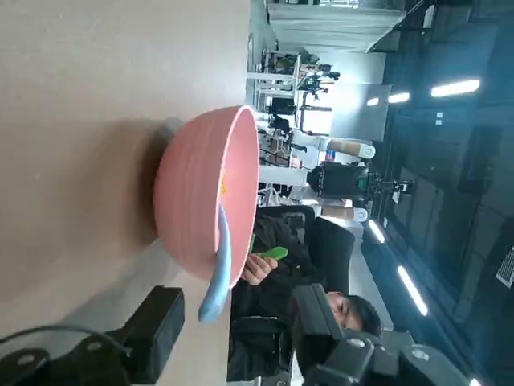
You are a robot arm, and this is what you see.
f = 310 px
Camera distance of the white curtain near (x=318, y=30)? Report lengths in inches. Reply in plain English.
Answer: Estimated at 269.1in.
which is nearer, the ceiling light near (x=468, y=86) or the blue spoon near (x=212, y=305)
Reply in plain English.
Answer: The blue spoon.
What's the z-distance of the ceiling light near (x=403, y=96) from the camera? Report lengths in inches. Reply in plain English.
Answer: 256.0in from the camera.
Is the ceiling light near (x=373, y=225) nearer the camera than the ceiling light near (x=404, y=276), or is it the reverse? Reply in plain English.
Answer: Pretty sure it's the ceiling light near (x=404, y=276).
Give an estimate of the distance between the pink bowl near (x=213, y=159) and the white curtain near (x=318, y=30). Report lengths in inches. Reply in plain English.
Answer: approx 303.8in
